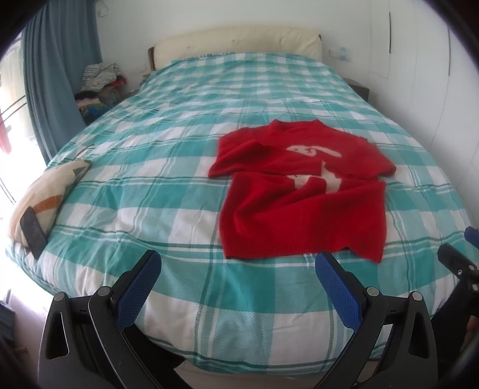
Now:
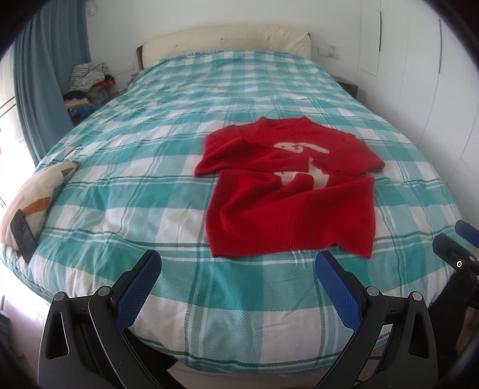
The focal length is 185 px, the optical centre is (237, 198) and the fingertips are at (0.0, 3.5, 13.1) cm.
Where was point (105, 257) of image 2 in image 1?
[117, 256]
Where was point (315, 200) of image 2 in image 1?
[328, 203]
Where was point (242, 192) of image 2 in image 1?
[256, 194]
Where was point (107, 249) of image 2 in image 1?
[119, 248]
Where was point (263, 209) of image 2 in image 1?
[277, 211]
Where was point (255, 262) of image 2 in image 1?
[267, 264]
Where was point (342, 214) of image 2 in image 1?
[354, 218]
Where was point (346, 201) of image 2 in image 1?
[358, 205]
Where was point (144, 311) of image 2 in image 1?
[155, 311]
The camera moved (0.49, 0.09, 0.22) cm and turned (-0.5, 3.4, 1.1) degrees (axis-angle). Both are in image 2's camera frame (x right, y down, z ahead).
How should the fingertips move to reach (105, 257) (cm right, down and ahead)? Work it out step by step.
Match in image 1: (117, 256)
Lens distortion: too large to triangulate
Depth by eye ≈ 23.6 cm
Right of the camera ≈ -21.7 cm
Down from the camera ≈ 9.6 cm
From the fingertips = (right, down, depth) - fingertips = (-21.7, 9.6, 23.6) - (0.0, 3.5, 13.1) = (-21.7, 6.1, 10.5) cm
Would the fingertips close on that exact spot? no
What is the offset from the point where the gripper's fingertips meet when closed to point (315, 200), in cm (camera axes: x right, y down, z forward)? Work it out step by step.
Match in image 1: (328, 203)
Lens distortion: small
Corrected for the turn = (328, 203) rotated by (0.5, -3.4, -1.1) degrees = (315, 200)
Disparity in x = 315 - 315 = 0 px, too small to triangulate
Depth by eye ≈ 28.4 cm
Right of the camera ≈ 12.8 cm
Down from the camera ≈ 0.2 cm
From the fingertips = (right, down, depth) - fingertips = (12.8, 0.2, 28.4) - (0.0, 3.5, 13.1) = (12.8, -3.3, 15.3) cm
Would the fingertips close on that exact spot? no
